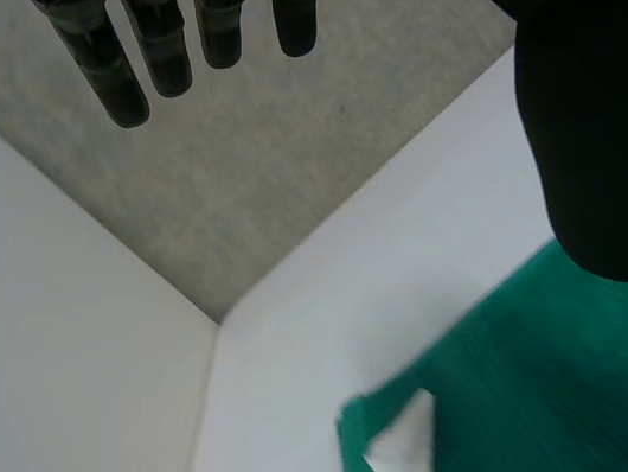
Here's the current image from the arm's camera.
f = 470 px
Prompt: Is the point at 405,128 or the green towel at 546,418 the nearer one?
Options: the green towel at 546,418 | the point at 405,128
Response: the green towel at 546,418

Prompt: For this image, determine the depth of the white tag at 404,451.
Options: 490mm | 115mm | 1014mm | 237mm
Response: 237mm

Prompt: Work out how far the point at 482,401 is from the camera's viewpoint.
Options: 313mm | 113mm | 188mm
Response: 188mm

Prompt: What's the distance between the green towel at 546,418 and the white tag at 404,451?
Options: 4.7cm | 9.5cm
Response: 9.5cm

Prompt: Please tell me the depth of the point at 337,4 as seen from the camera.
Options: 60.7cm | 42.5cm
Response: 60.7cm

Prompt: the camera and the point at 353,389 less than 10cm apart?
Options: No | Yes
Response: No

